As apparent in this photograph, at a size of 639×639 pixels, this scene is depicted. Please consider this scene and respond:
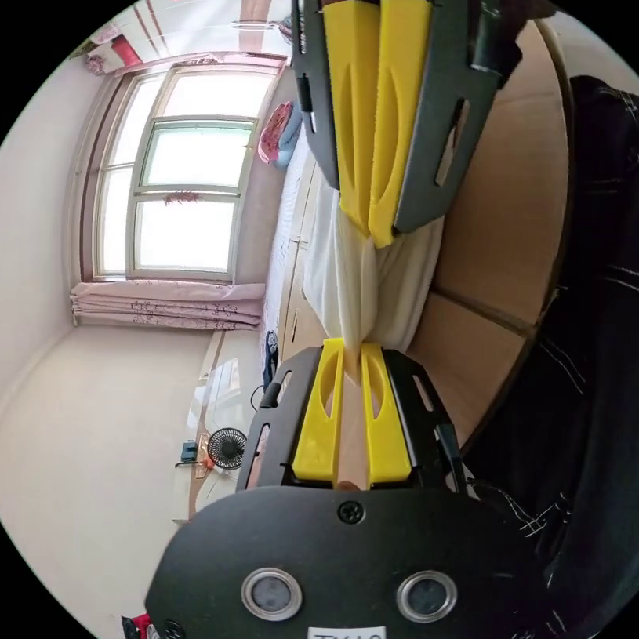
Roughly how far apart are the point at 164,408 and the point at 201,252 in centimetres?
252.5

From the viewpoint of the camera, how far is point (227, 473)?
1345 mm

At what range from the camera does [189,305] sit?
329.1 cm

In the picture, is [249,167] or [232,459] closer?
[232,459]

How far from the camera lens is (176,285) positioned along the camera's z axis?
3126 millimetres

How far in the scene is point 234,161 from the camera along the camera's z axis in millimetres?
2961

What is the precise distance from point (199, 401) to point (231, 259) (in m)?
2.292

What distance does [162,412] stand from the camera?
189.9 cm

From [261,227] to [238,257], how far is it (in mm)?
598

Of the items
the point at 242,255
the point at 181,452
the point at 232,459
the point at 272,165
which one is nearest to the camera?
the point at 232,459

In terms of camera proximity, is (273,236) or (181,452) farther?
(273,236)

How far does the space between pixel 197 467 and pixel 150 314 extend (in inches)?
106.38

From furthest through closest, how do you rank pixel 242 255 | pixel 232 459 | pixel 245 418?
pixel 242 255
pixel 245 418
pixel 232 459

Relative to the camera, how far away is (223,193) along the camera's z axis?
3135mm

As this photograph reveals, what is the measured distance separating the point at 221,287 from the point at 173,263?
101.7 cm

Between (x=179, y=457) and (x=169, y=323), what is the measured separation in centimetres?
234.4

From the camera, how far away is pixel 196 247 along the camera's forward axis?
130.68 inches

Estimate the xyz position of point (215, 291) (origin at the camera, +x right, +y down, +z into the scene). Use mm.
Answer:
(-1672, -473, 3337)

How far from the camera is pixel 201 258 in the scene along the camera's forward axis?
3419mm

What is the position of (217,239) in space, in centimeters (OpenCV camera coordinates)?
(-171.4, -134.9, 339.1)

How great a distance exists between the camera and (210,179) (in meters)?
2.999

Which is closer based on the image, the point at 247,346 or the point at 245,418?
the point at 245,418

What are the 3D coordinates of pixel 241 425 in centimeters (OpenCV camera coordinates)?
(-76.3, 98.0, 187.5)
